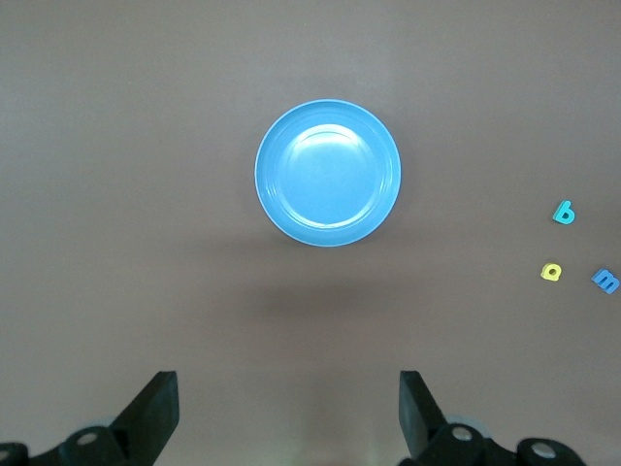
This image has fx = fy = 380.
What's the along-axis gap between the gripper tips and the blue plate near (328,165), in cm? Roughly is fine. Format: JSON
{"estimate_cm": 37}
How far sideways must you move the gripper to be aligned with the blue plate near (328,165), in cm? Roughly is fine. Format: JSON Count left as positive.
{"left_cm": -3}
